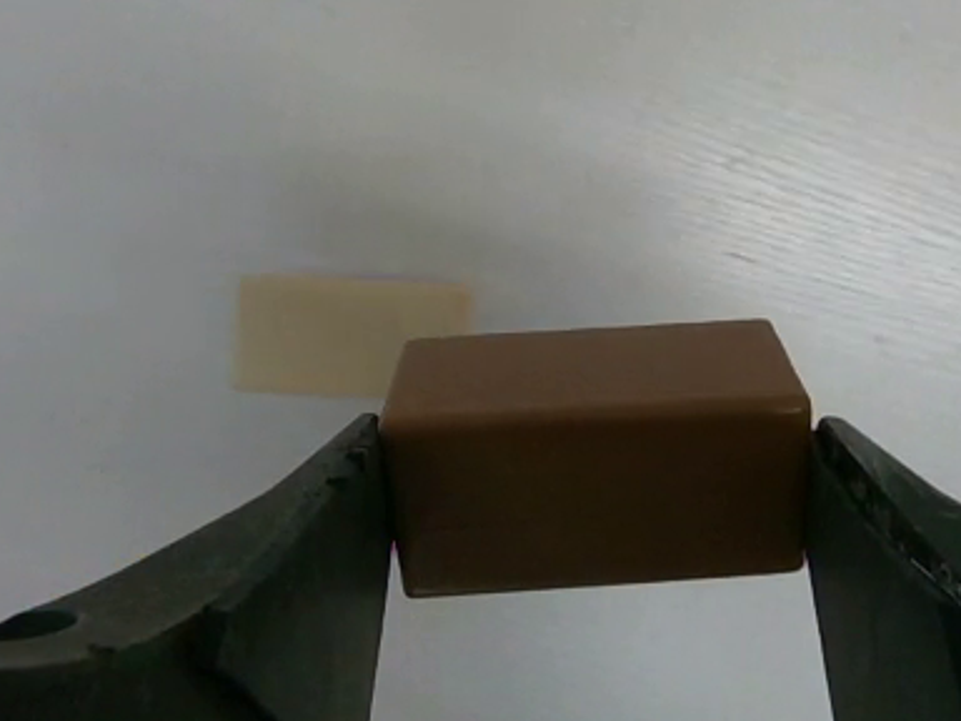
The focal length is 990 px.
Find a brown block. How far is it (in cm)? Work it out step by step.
Pixel: (631, 454)
Edge pixels: (388, 469), (808, 443)
Span in the image = sqrt((808 - 388)^2 + (469 - 443)^2) = 421 px
Physical span ≈ 5.6 cm
Depth = focal length * physical span / span in the image = 990 * 5.6 / 421 = 13.2 cm
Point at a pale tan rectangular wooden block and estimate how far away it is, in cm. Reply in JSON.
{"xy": [326, 336], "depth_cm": 26.0}
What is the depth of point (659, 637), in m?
0.33
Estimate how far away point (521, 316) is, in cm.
32.3
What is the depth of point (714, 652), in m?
0.33
